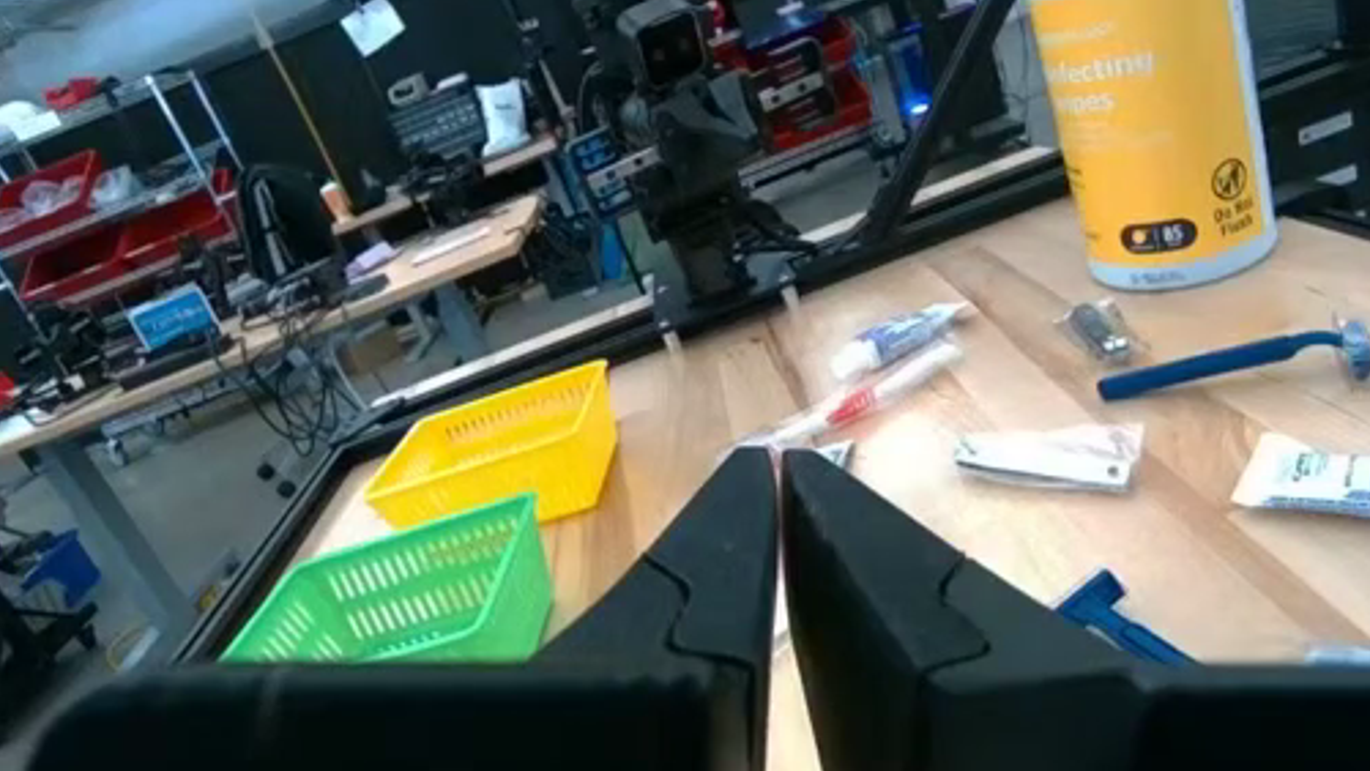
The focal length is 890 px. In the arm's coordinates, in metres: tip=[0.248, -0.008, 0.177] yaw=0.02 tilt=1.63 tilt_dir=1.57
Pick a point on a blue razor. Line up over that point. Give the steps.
Blue razor: pixel (1352, 343)
Spot straight below the gripper: below the image
Gap right in the image ≈ 0.237 m
Gap up in the image ≈ 0.269 m
Image right, in the arm's axes = (cos(yaw), sin(yaw)) = (cos(0.02), sin(0.02)) = (1.000, 0.020)
Image up, in the arm's axes = (-sin(yaw), cos(yaw)) = (-0.020, 1.000)
Move = gap right × image right + gap up × image up = 0.237 × (1.000, 0.020) + 0.269 × (-0.020, 1.000) = (0.232, 0.274) m
Goal = tip + move = (0.248, -0.008) + (0.232, 0.274) = (0.480, 0.266) m
Length of the move = √(0.232² + 0.274²) = 0.359 m
Lined up to begin with (within 0.02 m)? 0.359 ≥ 0.02, so no
